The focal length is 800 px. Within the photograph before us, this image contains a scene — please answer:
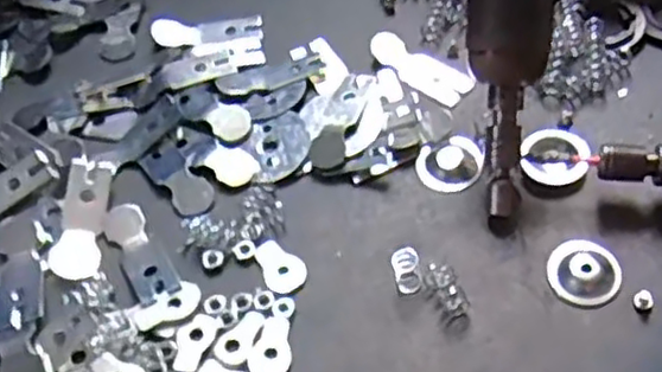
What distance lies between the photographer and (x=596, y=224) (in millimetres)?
383

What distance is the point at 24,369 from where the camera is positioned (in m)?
0.364

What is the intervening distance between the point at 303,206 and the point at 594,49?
7.27 inches

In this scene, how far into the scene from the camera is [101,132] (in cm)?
44.9

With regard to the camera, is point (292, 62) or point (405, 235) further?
point (292, 62)

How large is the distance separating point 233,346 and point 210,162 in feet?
0.347

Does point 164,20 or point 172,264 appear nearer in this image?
point 172,264

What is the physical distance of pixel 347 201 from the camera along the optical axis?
0.405 meters

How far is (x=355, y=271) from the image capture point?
1.247 feet

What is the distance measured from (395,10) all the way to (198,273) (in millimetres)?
204

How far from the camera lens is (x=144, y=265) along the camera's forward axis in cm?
39.3

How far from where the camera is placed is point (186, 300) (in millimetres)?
379

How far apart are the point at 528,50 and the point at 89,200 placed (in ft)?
0.752

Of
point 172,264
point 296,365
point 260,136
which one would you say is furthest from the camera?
point 260,136

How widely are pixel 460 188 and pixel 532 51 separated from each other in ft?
0.258

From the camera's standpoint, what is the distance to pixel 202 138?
43.3 cm

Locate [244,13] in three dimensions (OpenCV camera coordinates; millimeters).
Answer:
(-51, -103, 496)

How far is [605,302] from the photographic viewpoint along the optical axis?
35.5 centimetres

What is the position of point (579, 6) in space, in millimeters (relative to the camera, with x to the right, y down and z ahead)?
(141, -102, 446)

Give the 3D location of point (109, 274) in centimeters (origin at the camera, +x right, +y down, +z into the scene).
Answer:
(-10.4, 4.2, 39.1)

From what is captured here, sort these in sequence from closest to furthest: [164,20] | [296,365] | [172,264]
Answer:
1. [296,365]
2. [172,264]
3. [164,20]

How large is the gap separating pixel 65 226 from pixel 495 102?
8.68 inches

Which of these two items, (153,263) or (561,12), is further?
(561,12)
